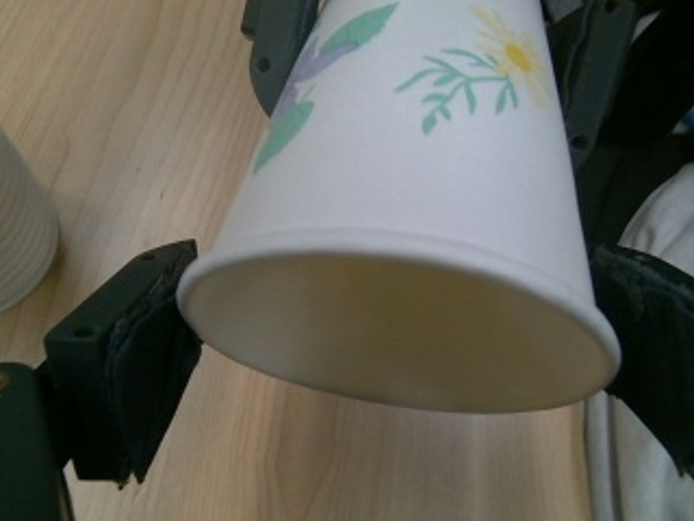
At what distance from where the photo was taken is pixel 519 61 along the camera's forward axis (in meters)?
0.079

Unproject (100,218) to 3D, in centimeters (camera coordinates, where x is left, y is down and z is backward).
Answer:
(10.9, -1.9, -20.6)

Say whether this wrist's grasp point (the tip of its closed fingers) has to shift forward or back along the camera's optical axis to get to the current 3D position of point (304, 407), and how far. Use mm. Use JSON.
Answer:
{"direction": "forward", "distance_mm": 80}

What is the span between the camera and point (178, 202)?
217 millimetres

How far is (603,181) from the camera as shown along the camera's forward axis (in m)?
0.296

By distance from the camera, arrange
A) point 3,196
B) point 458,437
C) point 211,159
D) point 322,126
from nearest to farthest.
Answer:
point 322,126 → point 3,196 → point 458,437 → point 211,159

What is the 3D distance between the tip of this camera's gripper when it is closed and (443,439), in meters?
0.116

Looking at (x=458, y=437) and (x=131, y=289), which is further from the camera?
(x=458, y=437)

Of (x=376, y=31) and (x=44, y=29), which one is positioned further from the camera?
(x=44, y=29)

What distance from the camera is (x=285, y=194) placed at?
0.058 metres

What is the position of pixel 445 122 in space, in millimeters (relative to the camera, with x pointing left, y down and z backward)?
(-13, -18, -61)

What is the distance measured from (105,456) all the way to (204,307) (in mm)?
26

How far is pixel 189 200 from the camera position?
21.9 centimetres

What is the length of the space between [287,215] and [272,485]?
0.509ft

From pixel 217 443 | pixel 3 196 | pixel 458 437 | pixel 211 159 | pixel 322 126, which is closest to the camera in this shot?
pixel 322 126

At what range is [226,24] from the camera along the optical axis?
26.9 cm

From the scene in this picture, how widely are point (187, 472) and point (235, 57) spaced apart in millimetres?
210

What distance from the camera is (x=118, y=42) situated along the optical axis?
24.7 cm

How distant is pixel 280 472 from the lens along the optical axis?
0.181 metres

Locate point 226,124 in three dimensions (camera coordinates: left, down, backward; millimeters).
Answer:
(62, -70, -241)

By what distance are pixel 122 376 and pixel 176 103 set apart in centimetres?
20.7

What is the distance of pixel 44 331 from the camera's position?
183 millimetres

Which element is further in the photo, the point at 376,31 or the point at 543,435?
the point at 543,435

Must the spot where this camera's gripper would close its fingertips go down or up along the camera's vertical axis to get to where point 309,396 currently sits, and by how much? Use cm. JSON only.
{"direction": "down", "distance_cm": 4.9}

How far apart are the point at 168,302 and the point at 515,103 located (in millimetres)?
63

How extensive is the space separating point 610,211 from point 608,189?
18mm

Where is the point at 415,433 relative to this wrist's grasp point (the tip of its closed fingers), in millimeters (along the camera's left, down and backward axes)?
(-21, 66, -86)
